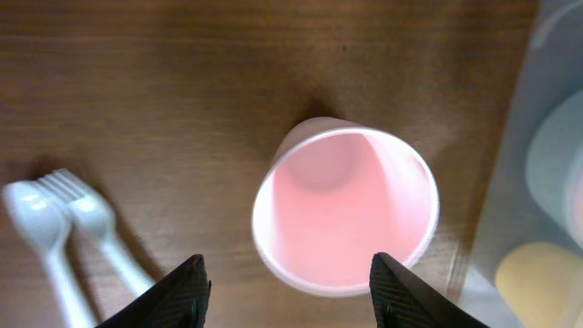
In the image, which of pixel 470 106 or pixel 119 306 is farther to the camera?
pixel 119 306

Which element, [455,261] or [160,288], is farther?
[455,261]

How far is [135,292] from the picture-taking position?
23.7 cm

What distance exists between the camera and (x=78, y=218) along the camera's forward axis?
208mm

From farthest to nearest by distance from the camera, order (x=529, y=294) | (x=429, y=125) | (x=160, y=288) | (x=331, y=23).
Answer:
(x=529, y=294)
(x=429, y=125)
(x=331, y=23)
(x=160, y=288)

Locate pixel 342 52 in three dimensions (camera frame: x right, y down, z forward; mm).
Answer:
(31, -70, 183)

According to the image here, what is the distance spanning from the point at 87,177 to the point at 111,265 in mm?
74

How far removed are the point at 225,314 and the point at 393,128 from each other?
0.201 m

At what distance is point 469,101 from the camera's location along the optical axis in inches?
7.66

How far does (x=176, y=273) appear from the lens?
0.257 feet

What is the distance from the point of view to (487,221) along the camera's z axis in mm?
224

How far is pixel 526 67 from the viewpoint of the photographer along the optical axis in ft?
0.618

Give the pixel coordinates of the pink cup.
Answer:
(344, 217)

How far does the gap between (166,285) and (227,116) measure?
138 mm

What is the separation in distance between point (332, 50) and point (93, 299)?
0.266 m

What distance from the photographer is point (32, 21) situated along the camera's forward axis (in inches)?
6.84

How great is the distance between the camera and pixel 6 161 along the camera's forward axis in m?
0.201

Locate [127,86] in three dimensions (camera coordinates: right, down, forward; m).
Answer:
(-0.105, -0.050, 0.187)
